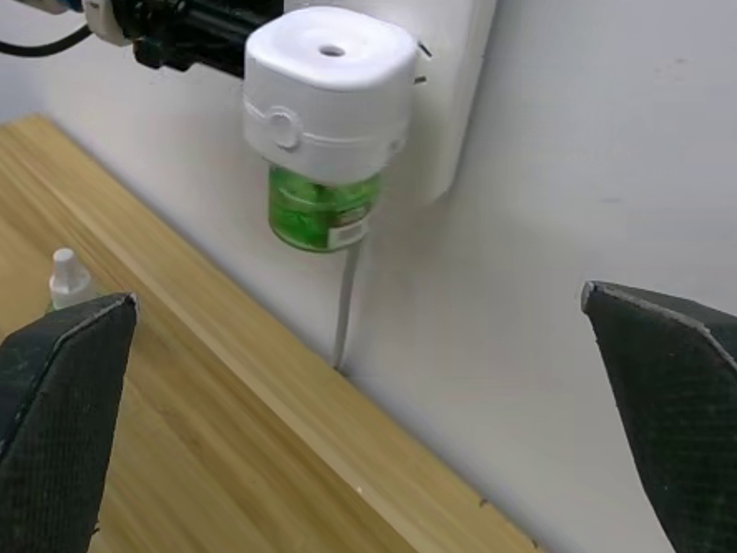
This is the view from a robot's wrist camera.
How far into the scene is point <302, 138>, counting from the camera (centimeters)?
21.5 centimeters.

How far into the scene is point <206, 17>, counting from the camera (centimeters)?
25.4 centimeters.

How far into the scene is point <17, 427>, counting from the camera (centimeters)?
6.1 centimeters.

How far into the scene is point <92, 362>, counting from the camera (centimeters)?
8.1 centimeters.

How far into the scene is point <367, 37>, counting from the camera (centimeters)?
23.0 centimeters.

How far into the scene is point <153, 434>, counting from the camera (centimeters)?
38.1 centimeters.

